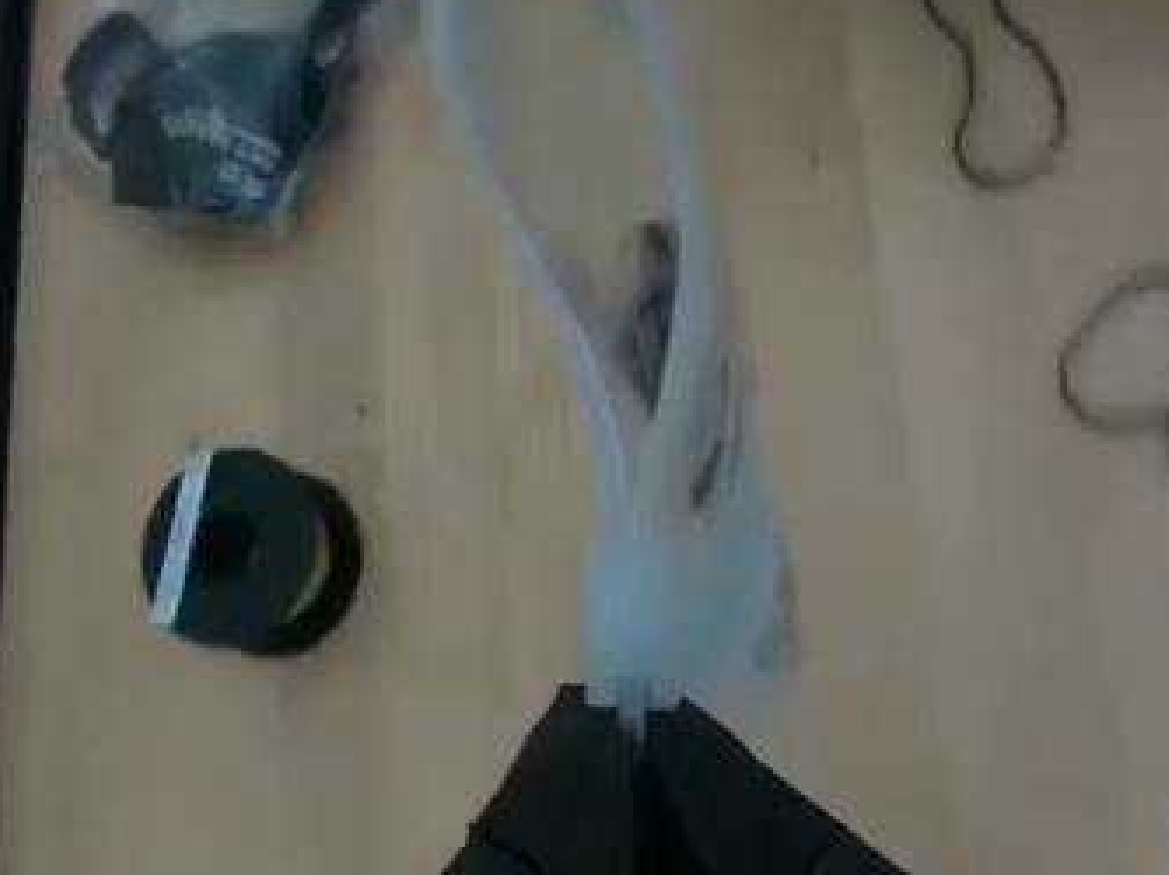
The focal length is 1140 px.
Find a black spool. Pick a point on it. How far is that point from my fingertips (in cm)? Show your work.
Where the fingertips would meet: at (633, 733), depth ≈ 11.0 cm
Black spool: at (278, 547), depth ≈ 36.6 cm
Ahead = object depth - fingertip depth = 36.6 - 11.0 = 25.6 cm
Right of the fingertips ≈ -9.1 cm
Down from the fingertips ≈ -1.5 cm
Straight-line distance = sqrt(ahead^2 + right^2 + down^2) = sqrt(25.6^2 + (-9.1)^2 + (-1.5)^2) = 27.2 cm
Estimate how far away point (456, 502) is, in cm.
38.4
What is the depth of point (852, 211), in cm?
35.8
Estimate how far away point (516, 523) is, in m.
0.375
